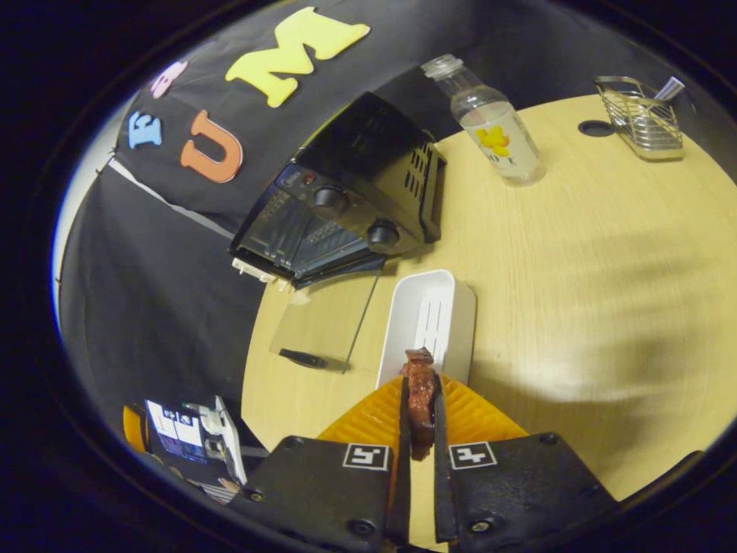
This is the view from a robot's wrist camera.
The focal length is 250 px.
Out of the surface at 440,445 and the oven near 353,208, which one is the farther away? For the surface at 440,445 versus the oven near 353,208, the deeper object is the oven near 353,208.
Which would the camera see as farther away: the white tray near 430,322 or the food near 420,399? Of the pair the white tray near 430,322 and the food near 420,399, the one farther out is the white tray.
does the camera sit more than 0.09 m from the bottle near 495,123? Yes
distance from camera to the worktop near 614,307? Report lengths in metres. The worktop near 614,307 appears at a camera distance of 0.110 m.
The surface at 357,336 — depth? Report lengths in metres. The depth at the surface at 357,336 is 0.312 m.
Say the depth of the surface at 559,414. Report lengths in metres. In this image, the depth of the surface at 559,414 is roughly 0.106 m.
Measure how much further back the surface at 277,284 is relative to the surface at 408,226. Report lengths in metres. The surface at 277,284 sits deeper in the scene than the surface at 408,226, by 0.549 m.
